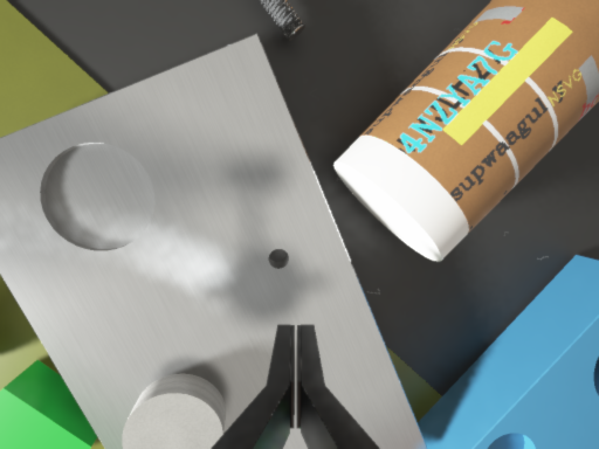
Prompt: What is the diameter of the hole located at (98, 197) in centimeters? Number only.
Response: 4.4

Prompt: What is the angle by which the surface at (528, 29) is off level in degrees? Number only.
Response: 35

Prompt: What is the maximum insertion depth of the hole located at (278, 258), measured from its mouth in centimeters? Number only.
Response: 1.3

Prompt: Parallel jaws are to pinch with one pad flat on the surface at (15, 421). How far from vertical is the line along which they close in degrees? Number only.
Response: 0

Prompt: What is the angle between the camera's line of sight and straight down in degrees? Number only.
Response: 10

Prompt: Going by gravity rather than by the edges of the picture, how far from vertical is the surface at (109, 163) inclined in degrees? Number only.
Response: 90

